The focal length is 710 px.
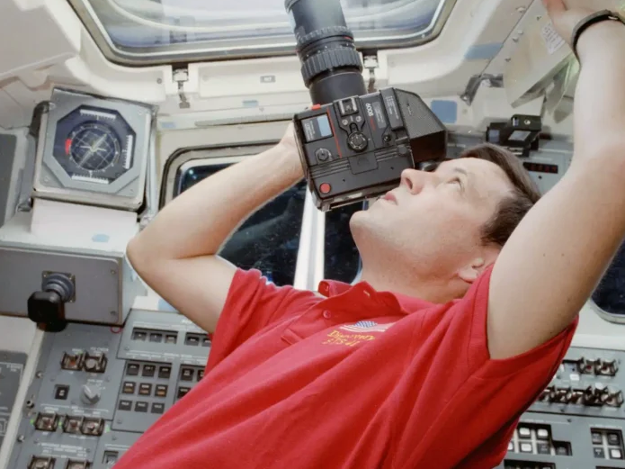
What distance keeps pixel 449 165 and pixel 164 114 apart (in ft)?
4.71

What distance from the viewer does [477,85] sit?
269 cm

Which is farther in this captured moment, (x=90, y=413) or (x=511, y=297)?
(x=90, y=413)

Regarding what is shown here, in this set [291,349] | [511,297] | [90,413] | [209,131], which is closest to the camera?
[511,297]

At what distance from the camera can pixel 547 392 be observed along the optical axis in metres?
2.37

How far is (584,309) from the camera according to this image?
2937 mm

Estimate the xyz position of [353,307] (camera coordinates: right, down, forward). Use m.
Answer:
(0.10, 0.17, 1.65)

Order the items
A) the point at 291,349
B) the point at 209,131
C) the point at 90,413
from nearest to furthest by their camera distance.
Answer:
the point at 291,349 → the point at 90,413 → the point at 209,131

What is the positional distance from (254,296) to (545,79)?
1.27 metres

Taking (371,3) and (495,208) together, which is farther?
(371,3)

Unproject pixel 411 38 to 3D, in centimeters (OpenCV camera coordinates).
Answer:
(37, -73, 261)

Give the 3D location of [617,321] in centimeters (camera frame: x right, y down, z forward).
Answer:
(128, 37, 297)

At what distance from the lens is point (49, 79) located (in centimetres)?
260

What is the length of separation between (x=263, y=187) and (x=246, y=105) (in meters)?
1.01

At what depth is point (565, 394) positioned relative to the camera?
2372 millimetres

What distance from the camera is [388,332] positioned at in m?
1.39

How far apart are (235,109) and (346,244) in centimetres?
80

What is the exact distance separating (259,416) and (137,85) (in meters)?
1.73

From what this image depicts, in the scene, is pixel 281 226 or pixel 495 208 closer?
pixel 495 208

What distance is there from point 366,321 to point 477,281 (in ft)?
1.35

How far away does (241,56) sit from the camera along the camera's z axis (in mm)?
2680

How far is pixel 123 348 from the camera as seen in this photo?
2447 millimetres

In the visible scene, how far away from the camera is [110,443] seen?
230 cm
